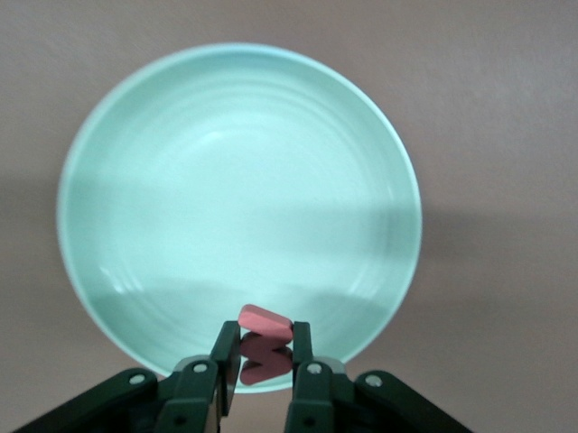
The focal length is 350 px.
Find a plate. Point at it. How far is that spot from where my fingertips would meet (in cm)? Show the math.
Where the fingertips would meet: pixel (268, 345), depth ≈ 16.4 cm
Plate: pixel (236, 178), depth ≈ 20.5 cm
Forward = object depth - fingertip depth = 20.5 - 16.4 = 4.1 cm
Right of the fingertips ≈ -2.1 cm
Down from the fingertips ≈ -8.3 cm
Straight-line distance = √(forward² + right² + down²) = √(4.1² + (-2.1)² + (-8.3)²) = 9.5 cm
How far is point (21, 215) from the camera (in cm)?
20.9
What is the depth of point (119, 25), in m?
0.191
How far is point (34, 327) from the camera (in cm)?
22.4
